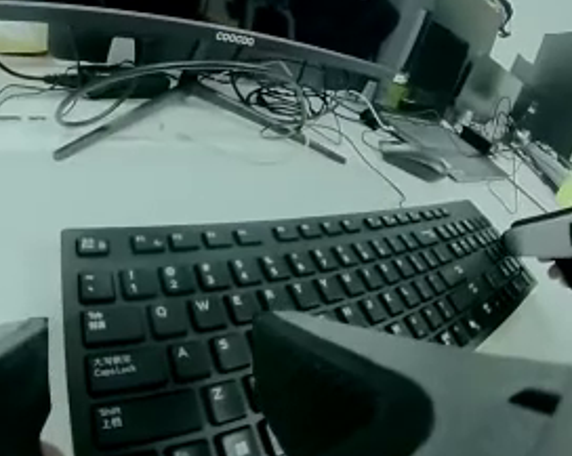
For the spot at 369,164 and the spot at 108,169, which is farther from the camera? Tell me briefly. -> Looks like the spot at 369,164.
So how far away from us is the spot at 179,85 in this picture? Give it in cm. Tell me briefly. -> Around 36.4 centimeters.
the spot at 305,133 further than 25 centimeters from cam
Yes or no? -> Yes.
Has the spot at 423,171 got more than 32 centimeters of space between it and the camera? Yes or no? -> Yes.
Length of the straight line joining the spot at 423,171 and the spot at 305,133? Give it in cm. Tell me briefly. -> I'd say 18.9 centimeters.
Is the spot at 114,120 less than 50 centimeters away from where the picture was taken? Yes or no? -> Yes.
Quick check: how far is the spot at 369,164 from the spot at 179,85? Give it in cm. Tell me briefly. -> My estimate is 27.3 centimeters.
